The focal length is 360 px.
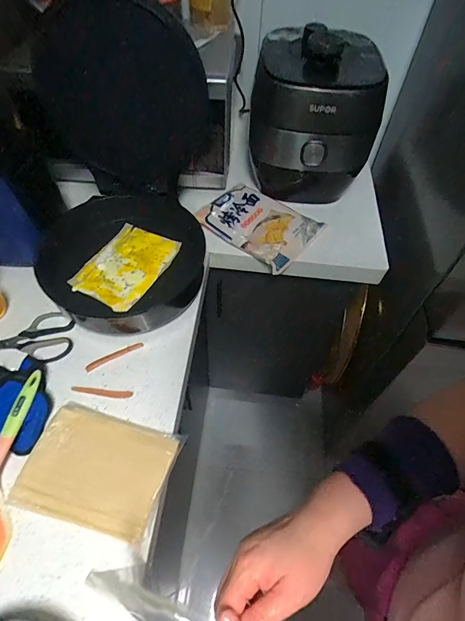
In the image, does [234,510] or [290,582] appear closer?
[290,582]

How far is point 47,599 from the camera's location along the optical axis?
0.436 m

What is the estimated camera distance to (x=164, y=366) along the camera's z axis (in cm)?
61.4

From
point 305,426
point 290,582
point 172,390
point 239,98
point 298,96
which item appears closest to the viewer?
point 290,582

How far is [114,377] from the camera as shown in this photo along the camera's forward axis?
606 mm

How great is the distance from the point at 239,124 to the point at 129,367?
0.873 m

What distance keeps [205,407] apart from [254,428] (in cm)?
22.3

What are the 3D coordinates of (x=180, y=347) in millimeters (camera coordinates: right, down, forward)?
(-92, 65, 626)

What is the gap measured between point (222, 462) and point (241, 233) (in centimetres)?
98.1

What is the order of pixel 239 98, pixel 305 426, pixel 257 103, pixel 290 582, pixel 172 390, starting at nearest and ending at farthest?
pixel 290 582 < pixel 172 390 < pixel 257 103 < pixel 239 98 < pixel 305 426

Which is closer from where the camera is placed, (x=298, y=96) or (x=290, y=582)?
(x=290, y=582)

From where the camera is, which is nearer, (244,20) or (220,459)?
(244,20)

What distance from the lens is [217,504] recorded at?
1.348m

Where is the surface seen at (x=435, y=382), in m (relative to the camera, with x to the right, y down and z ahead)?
(0.438, 0.156, 0.771)

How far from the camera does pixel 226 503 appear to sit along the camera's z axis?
1359 millimetres

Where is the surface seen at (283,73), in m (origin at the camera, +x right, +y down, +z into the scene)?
(0.128, -0.595, 0.896)

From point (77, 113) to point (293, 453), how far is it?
136.6 centimetres

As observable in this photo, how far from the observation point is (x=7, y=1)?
690mm

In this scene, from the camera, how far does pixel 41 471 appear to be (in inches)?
19.79

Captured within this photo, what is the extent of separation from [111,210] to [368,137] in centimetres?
64.2

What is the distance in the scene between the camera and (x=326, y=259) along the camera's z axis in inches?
30.47

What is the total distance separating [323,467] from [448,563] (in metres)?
1.231

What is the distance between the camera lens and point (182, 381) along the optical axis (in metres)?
0.602
